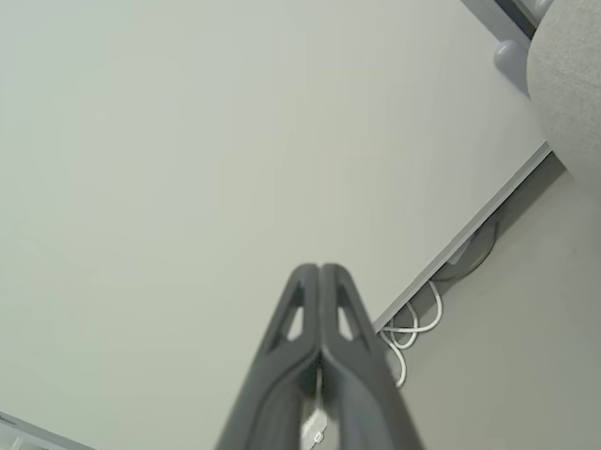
How far is the spot at pixel (212, 391) from where the picture was taken? [mm]

843 mm.

How far is the spot at pixel (557, 221) from where the picture was taken? [mm]

714 mm.

How far is the spot at pixel (197, 141) from where the picture was taken? [mm]

663 mm.

